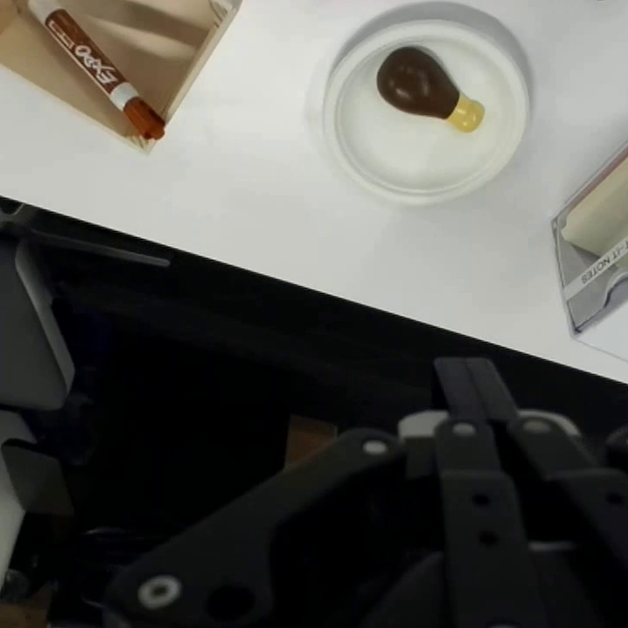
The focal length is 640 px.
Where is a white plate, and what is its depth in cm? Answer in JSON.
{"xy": [418, 162], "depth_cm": 51.5}
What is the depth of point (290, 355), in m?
1.83
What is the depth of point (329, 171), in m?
0.53
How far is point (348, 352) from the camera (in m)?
1.80
